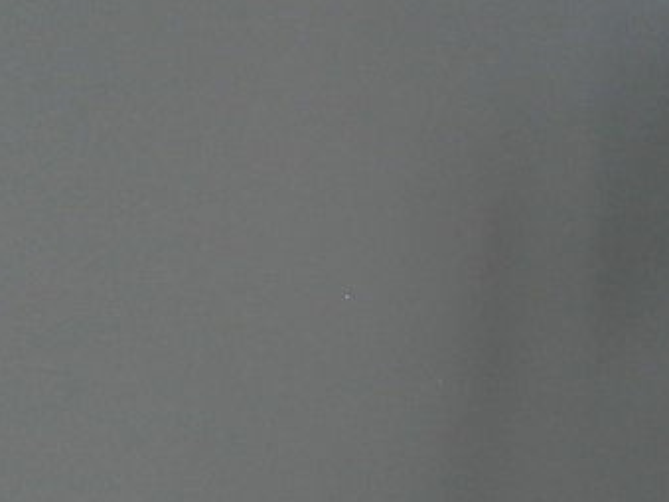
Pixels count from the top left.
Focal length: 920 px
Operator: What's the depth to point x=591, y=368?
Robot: 33.2 cm.
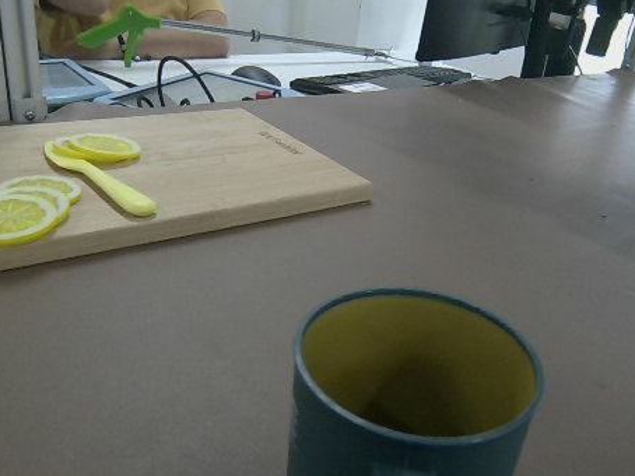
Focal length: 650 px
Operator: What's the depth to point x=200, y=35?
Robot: 151.9 cm.
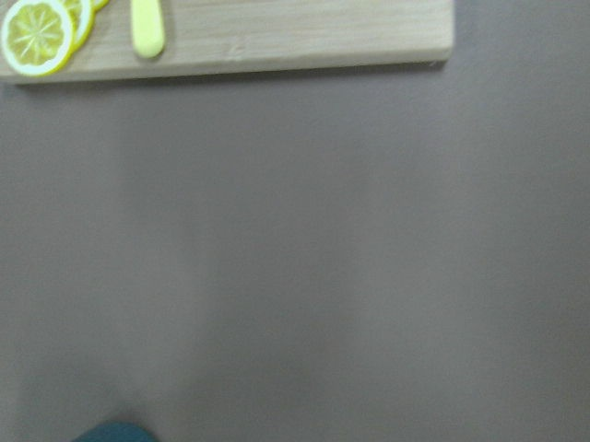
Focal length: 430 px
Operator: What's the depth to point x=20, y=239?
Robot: 32.5 cm.
